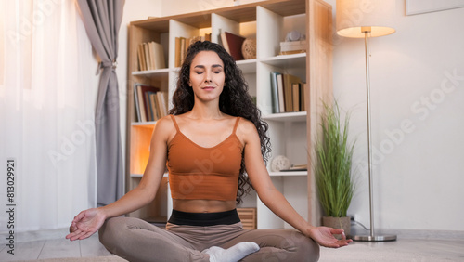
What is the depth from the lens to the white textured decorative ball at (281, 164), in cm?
404.7
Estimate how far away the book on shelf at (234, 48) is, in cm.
429.7
